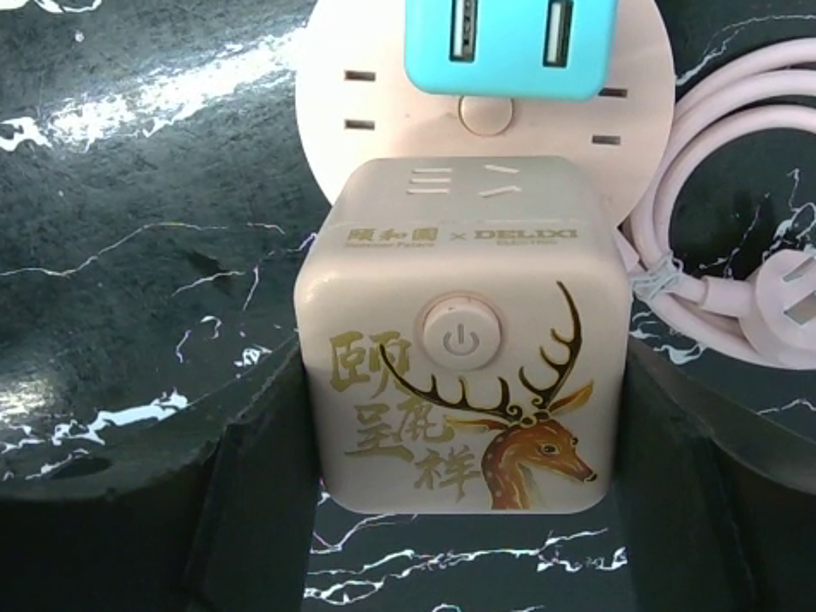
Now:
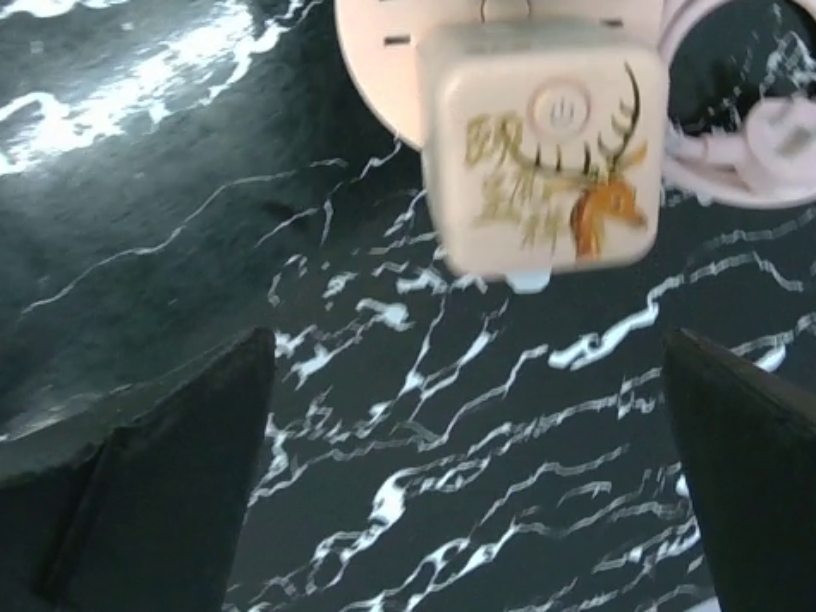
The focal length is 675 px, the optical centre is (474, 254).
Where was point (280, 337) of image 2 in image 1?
[179, 398]
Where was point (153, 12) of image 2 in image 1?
[109, 29]
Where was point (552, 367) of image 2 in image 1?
hidden
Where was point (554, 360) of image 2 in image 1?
hidden
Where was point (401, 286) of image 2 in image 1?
hidden
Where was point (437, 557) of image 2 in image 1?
out of view
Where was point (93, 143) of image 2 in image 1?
[18, 149]
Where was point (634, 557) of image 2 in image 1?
out of view
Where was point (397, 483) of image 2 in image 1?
hidden
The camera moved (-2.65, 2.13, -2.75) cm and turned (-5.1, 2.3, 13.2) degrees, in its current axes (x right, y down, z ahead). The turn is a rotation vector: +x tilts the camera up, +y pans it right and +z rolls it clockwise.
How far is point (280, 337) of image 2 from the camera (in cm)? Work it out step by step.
Match in image 1: (179, 398)
Lens distortion: small
Without the rotation = (179, 398) rotated by (5.1, -2.3, -13.2) degrees = (187, 405)
Parallax in x = 187 - 280 = -93 px
Pixels from centre = 187 - 474 = -287 px
Depth = (focal length * move right - pixels from centre * move ahead) / parallax = (675 * (-2.65) - (-287) * (-2.75)) / (-93) = (-1788.75 - 789.25) / (-93) = -2578 / (-93) = 27.7 cm
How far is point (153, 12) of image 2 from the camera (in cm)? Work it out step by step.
Match in image 1: (109, 29)
Lens distortion: small
Without the rotation = (109, 29) rotated by (5.1, -2.3, -13.2) degrees = (10, 53)
Parallax in x = 10 - 153 = -143 px
Pixels from centre = 10 - 474 = -464 px
Depth = (focal length * move right - pixels from centre * move ahead) / parallax = (675 * (-2.65) - (-464) * (-2.75)) / (-143) = (-1788.75 - 1276) / (-143) = -3064.75 / (-143) = 21.4 cm
